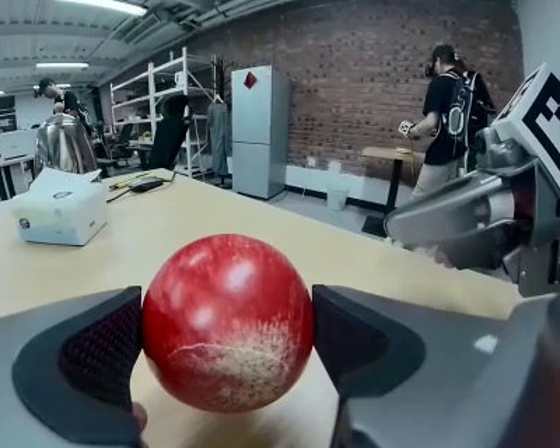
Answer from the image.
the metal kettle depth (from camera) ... 22.8 cm
